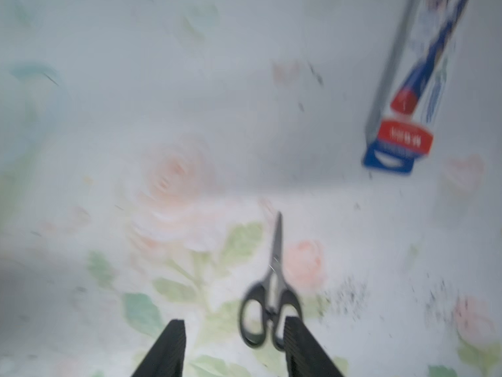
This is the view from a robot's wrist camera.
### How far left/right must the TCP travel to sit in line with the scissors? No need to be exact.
Laterally, the scissors lie away from the gripper tips by 1 inch right.

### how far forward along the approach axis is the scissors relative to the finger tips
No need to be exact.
Along where the gripper points, the separation between its tips and the scissors is 4 inches.

